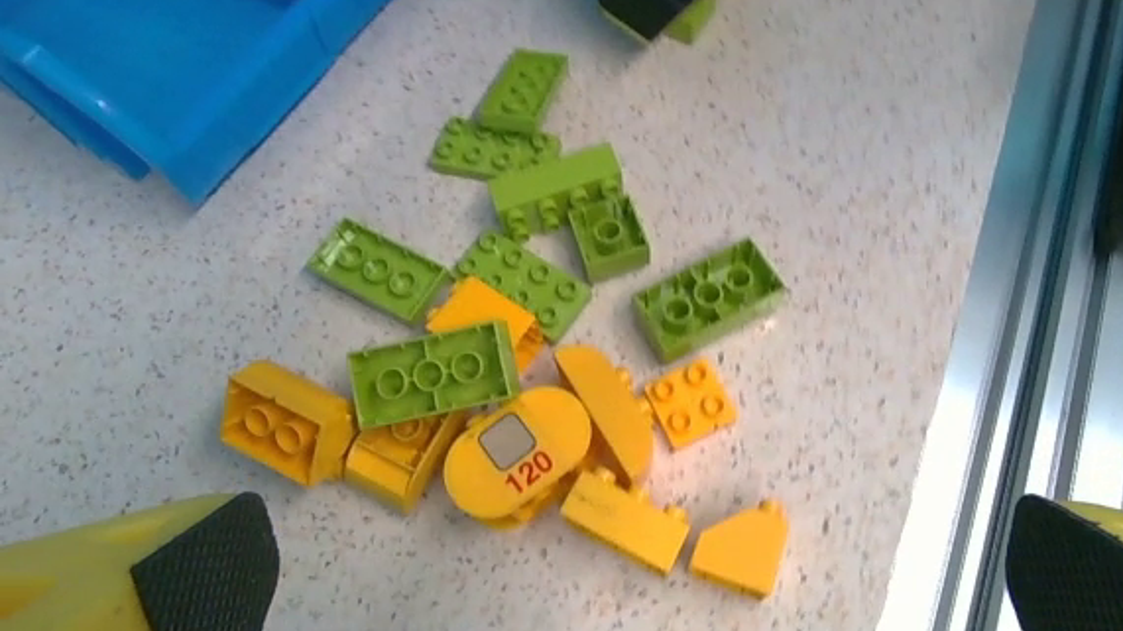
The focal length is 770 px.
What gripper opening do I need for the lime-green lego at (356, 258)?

About 0.034 m across.

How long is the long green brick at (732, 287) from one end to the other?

It comes to about 0.067 m.

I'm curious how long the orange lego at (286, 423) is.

Maybe 0.054 m.

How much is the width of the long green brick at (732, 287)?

I'd put it at 0.036 m.

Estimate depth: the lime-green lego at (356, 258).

Looks like 0.379 m.

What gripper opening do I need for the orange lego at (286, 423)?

It measures about 0.038 m.

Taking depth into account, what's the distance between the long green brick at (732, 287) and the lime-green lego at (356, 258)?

The distance is about 0.185 m.

